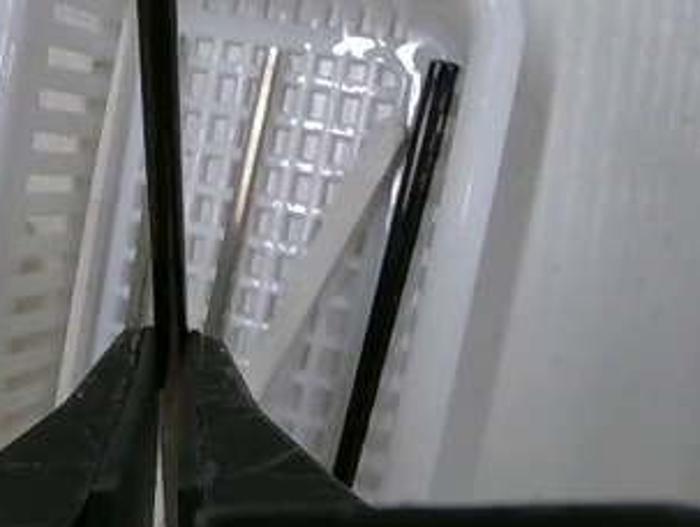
[request] Can you tell how far pixel (673, 70) is from the camera?
[reply] 7.7 inches, roughly.
[request] how far is pixel (192, 193) from pixel (557, 297) in real life
[reply] About 3.3 inches apart.
[request] In the actual world, pixel (386, 338) is how far from pixel (58, 340)?
[reply] It's about 3.2 inches.
[request] What depth would a depth sensor at the camera report for pixel (606, 315)?
[reply] Somewhere near 8.0 inches.
[request] Based on this photo, what's the distance between pixel (673, 70) and pixel (118, 195)?
[reply] Close to 4.9 inches.
